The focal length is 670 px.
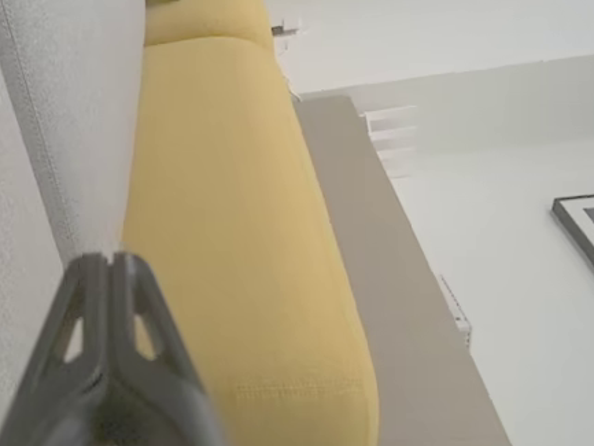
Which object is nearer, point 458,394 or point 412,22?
point 458,394

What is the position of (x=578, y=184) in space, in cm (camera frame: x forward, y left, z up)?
(213.8, -75.7, 10.8)

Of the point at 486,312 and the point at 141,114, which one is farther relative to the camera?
the point at 486,312

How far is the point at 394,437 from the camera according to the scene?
3.695 feet

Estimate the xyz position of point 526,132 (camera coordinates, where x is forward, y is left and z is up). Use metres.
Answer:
(2.284, -0.669, 0.276)

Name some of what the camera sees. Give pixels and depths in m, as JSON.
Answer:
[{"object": "yellow cushion", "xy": [242, 242], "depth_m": 1.019}]

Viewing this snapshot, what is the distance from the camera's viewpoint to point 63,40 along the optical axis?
0.64 metres

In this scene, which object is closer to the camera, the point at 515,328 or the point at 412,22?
the point at 515,328

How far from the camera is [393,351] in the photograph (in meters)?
1.27

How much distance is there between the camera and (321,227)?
1.13 metres

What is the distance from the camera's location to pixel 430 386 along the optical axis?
1.21 metres

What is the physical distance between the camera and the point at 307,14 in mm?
2594

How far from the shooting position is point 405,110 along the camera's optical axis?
2.16 metres

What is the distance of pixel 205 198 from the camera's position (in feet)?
3.63

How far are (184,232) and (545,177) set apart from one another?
142.7cm

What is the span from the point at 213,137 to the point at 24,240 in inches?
35.45

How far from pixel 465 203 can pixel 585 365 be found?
1.975ft

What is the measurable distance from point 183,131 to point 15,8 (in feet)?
2.43
